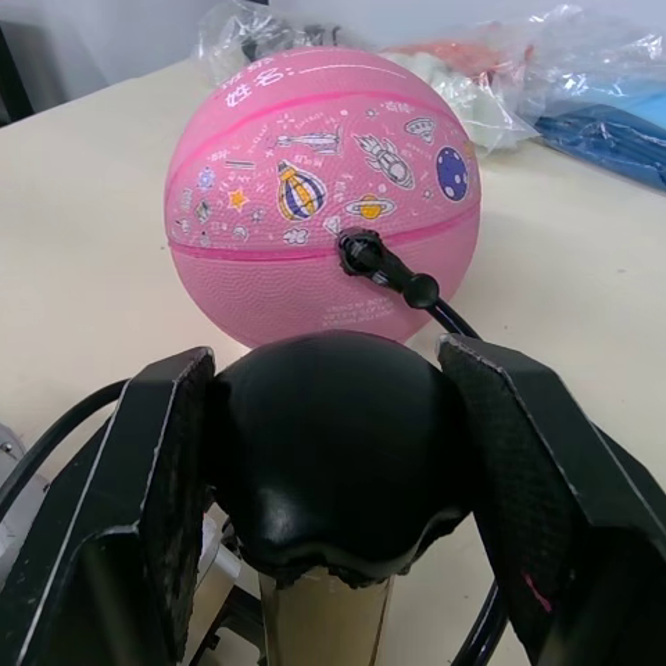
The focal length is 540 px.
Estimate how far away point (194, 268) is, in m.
0.281
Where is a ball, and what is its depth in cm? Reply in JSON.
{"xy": [319, 142], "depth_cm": 24.9}
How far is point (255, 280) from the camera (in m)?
0.263
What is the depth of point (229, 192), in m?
0.259
